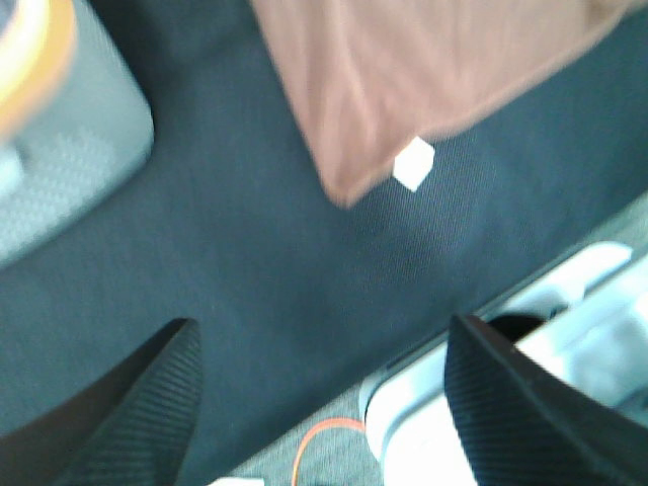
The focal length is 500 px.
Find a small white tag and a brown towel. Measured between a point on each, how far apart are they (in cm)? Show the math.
Small white tag: pixel (415, 161), depth ≈ 39.2 cm
Brown towel: pixel (379, 73), depth ≈ 40.1 cm
Offset across the image ≈ 7.7 cm
Depth offset = 40.1 − 39.2 = 0.9 cm
Distance = √(offset across the image² + depth offset²) = √(7.7² + 0.9²) = 7.8 cm
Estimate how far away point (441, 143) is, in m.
0.397
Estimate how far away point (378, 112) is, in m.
0.395
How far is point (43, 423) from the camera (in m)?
0.074
